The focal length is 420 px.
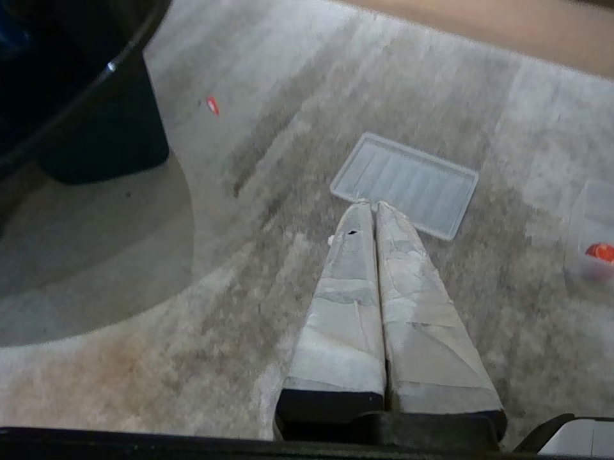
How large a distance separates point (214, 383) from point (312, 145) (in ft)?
1.759

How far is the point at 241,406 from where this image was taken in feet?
2.199

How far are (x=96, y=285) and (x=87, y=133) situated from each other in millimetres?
285

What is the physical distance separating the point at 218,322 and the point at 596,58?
44.95 inches

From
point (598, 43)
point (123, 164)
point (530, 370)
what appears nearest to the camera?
point (530, 370)

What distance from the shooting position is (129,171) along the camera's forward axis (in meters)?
0.927

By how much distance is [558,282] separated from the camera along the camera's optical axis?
2.406 feet

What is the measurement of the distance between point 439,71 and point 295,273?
25.86 inches

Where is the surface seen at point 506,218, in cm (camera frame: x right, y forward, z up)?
(40.1, 80.8, 2.2)

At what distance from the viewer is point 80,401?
0.697 metres

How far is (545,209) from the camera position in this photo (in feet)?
2.666

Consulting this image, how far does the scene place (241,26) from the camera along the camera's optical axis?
118.3 cm

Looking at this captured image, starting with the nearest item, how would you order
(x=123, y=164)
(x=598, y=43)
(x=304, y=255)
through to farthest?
1. (x=304, y=255)
2. (x=123, y=164)
3. (x=598, y=43)

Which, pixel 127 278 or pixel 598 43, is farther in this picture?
pixel 598 43

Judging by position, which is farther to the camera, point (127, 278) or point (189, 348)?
point (127, 278)

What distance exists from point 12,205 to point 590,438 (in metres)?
1.071

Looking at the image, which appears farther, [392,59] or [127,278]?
[392,59]

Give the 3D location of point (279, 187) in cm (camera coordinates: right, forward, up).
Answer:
(-5.8, 88.7, 8.9)

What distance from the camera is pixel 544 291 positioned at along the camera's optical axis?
726 mm

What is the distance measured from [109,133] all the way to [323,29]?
25.81 inches

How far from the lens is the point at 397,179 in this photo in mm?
873

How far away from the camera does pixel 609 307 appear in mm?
702

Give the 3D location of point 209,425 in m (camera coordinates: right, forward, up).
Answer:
(-0.153, 0.659, -0.310)
